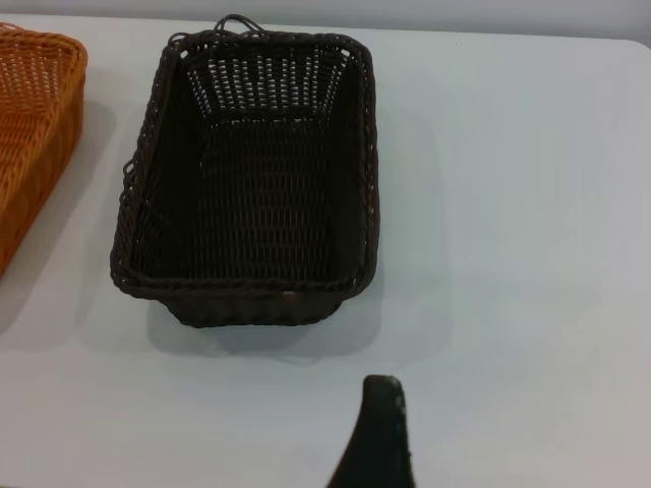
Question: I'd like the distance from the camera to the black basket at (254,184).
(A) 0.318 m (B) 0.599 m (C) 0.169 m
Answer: B

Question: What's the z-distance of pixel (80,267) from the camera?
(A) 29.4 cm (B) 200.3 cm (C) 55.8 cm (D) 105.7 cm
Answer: C

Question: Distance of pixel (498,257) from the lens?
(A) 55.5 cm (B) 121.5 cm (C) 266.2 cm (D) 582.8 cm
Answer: A

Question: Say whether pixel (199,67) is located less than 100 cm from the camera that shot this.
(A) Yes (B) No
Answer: A

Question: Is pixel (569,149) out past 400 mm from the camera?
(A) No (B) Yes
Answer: B

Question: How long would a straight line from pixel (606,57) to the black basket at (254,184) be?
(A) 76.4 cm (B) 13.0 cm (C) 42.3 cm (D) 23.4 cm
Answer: C

